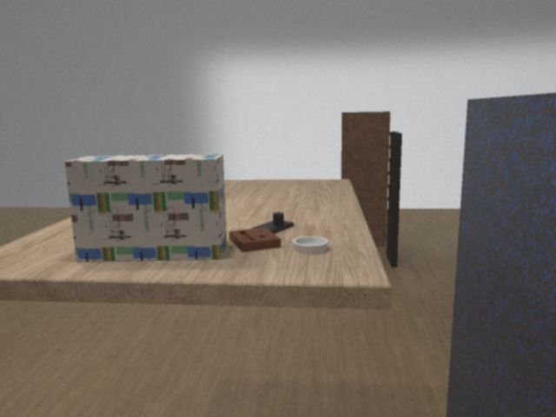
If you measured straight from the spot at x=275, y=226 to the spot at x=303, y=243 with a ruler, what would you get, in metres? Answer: 0.100 m
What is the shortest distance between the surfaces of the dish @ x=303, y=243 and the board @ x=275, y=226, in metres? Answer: 0.074 m
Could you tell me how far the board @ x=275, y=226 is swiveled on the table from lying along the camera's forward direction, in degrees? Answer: 35°
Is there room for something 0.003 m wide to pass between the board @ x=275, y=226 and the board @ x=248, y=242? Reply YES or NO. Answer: YES
